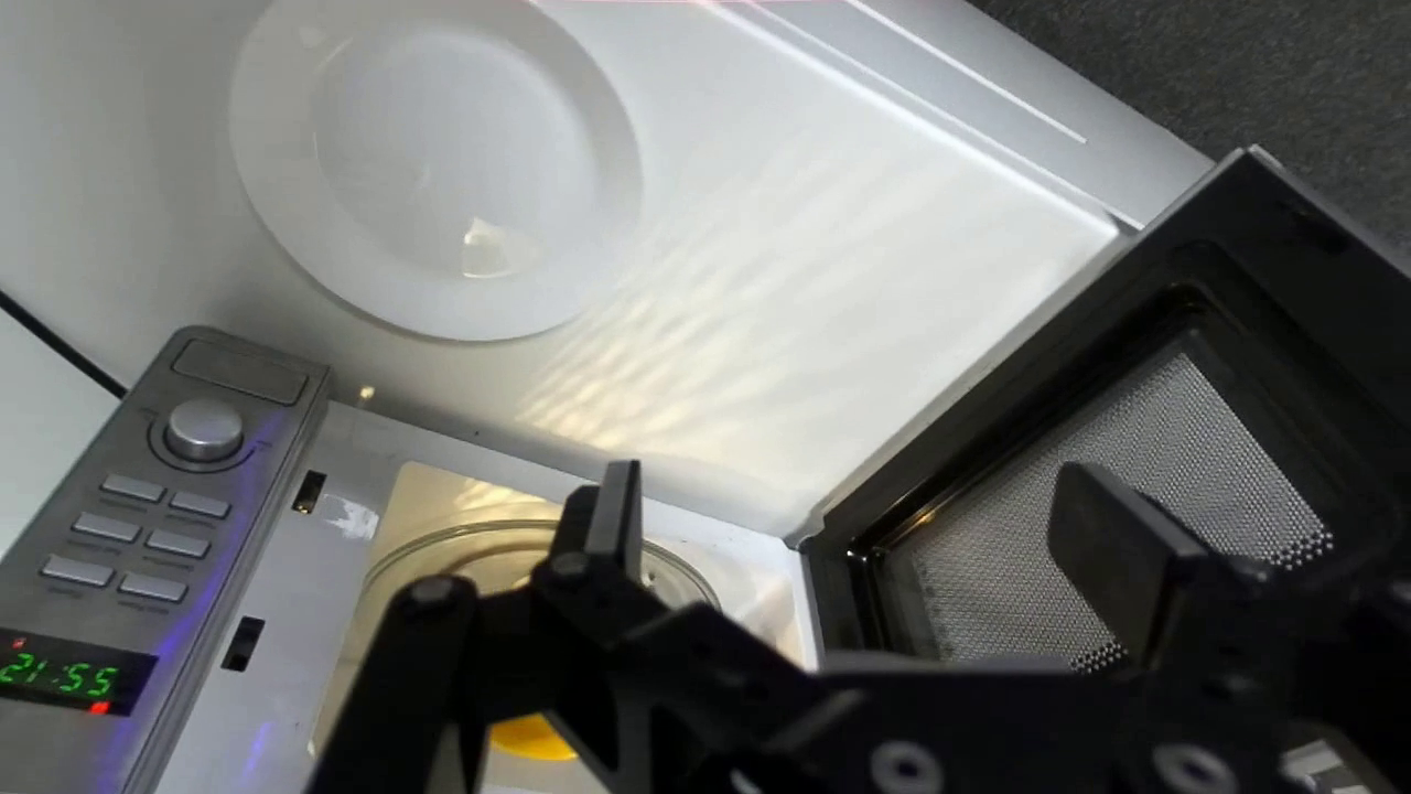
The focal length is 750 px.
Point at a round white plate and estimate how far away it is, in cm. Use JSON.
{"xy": [438, 163], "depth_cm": 36.8}
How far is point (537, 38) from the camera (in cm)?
32.6
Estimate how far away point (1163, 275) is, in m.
0.376
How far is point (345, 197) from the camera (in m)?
0.374
